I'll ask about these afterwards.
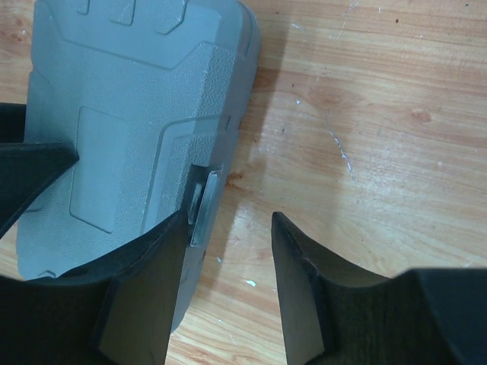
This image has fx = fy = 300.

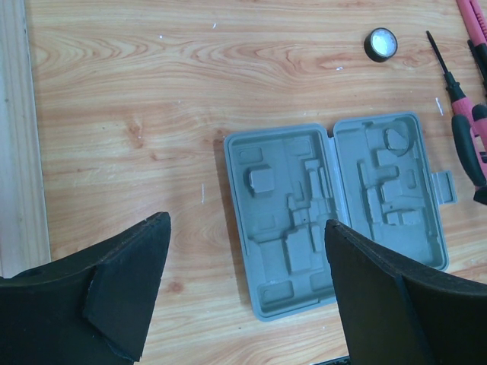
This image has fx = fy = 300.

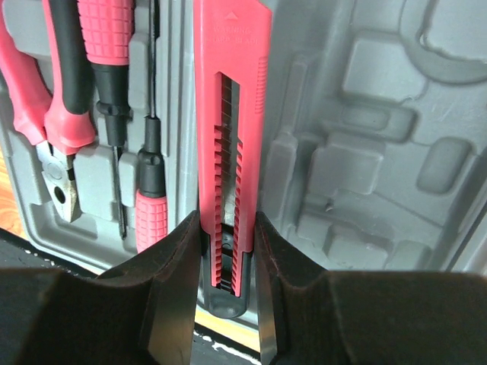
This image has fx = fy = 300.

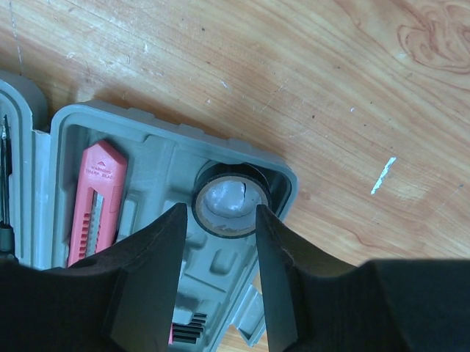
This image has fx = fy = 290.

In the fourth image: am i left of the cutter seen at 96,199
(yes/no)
No.
